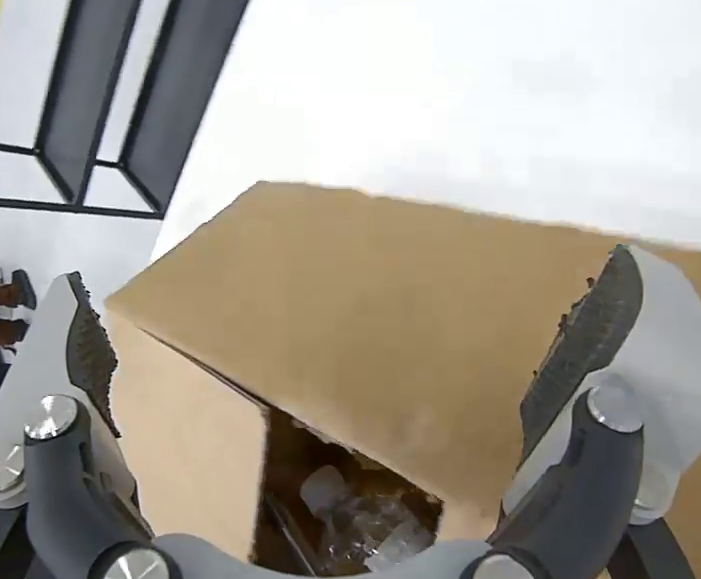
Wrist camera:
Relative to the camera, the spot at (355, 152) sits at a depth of 34 cm.
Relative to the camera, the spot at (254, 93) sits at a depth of 39 cm.
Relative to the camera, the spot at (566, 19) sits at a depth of 25 cm.
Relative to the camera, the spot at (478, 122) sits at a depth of 28 cm.
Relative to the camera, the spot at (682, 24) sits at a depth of 22 cm.
